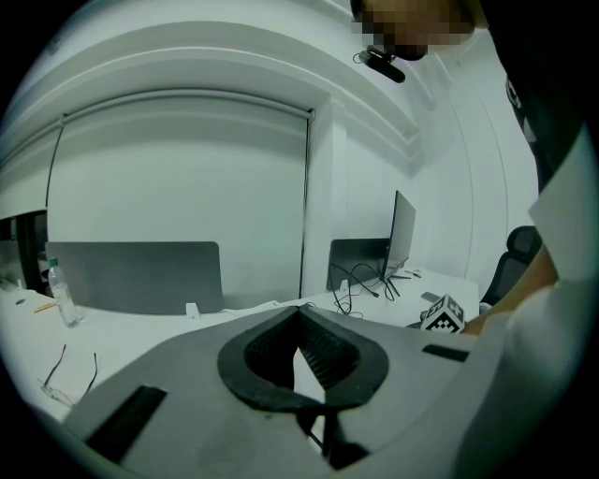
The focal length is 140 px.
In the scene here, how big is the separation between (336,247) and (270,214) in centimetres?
37.6

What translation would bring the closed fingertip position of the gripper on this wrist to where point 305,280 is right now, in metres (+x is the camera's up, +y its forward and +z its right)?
(-0.201, 0.717, 0.037)

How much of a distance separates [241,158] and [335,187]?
48.7 cm

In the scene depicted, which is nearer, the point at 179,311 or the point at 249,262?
the point at 179,311

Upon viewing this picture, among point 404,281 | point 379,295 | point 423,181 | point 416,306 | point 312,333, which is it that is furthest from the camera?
point 423,181

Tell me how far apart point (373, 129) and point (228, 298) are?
4.601ft

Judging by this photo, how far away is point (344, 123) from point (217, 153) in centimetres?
68.0

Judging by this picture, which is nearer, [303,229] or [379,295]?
[379,295]

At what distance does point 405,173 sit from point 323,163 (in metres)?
0.901

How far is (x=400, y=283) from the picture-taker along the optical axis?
2.325 feet

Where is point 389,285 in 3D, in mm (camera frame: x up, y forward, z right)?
(-266, 680, 509)

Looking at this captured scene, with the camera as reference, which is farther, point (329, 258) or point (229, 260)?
point (229, 260)

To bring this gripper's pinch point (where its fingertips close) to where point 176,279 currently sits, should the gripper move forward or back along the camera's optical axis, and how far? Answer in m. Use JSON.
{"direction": "forward", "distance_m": 0.224}

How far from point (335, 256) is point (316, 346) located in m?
0.537

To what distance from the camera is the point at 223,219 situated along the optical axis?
62.3 cm

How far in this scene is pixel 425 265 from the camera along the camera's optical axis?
1005 millimetres

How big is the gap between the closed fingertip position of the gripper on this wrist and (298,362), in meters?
0.286

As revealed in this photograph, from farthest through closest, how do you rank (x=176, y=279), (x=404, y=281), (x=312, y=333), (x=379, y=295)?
1. (x=404, y=281)
2. (x=379, y=295)
3. (x=176, y=279)
4. (x=312, y=333)

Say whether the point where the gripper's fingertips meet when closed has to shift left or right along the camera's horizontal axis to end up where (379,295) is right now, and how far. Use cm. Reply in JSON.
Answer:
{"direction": "right", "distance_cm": 38.4}

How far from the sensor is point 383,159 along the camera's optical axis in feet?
2.719

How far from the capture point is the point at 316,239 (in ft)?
2.390

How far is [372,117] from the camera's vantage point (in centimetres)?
75.4

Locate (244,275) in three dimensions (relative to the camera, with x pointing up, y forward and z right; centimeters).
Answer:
(-19.7, 69.8, -27.9)

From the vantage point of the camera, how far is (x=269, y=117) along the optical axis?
2.112 ft

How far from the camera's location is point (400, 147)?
0.941m

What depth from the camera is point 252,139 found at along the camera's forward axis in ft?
2.060

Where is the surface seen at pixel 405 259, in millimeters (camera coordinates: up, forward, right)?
(-149, 826, 739)
